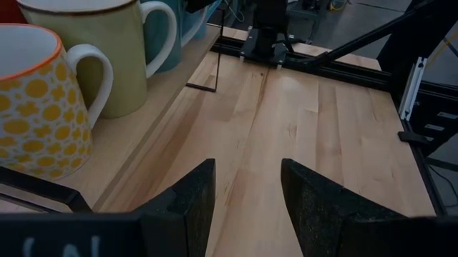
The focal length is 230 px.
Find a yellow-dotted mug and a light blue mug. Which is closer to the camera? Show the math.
Yellow-dotted mug: pixel (46, 120), depth ≈ 15.9 cm
Light blue mug: pixel (154, 26), depth ≈ 26.0 cm
Depths: 15.9 < 26.0
Answer: yellow-dotted mug
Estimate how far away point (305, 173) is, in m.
0.087
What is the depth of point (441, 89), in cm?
62.5
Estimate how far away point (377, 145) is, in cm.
48.5
